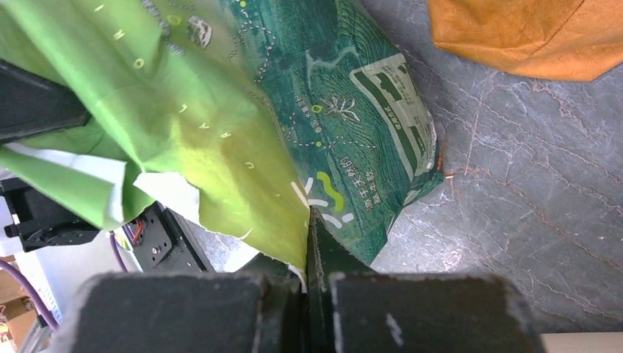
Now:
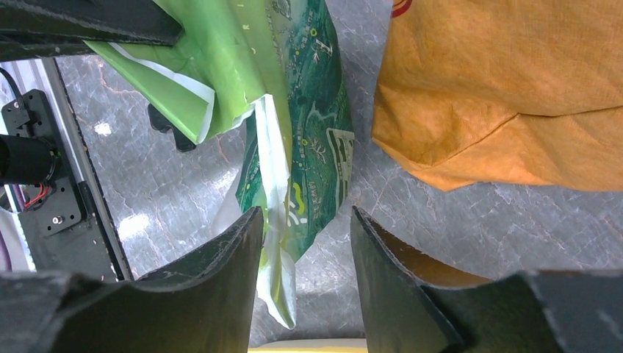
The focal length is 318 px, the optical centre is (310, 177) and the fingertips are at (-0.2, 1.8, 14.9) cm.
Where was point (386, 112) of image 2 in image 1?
[445, 1]
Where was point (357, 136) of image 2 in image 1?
[415, 54]
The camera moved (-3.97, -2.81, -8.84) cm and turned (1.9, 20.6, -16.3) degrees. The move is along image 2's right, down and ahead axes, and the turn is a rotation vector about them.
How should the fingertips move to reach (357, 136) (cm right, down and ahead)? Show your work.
Match in image 1: (415, 54)
Lens distortion: small
Corrected for the turn = (415, 54) rotated by (-1.9, -20.6, 16.3) degrees = (324, 90)
Parallax in y = 90 - 136 = -46 px
Pixels from centre = 90 - 177 = -87 px
Depth = (focal length * move down - pixels from centre * move ahead) / parallax = (318 * (-2.81) - (-87) * (-8.84)) / (-46) = (-893.58 - 769.08) / (-46) = -1662.66 / (-46) = 36.1 cm
Right of the camera = (x - centre x) * depth / focal length = (357 - 310) * 36.1 / 318 = 5.3 cm
Down from the camera = (y - centre y) * depth / focal length = (136 - 177) * 36.1 / 318 = -4.7 cm
Offset = (right, down, depth) - fingertips = (5.3, -4.7, 36.1) - (-0.2, 1.8, 14.9) = (5.5, -6.5, 21.2) cm
Between the fingers? no
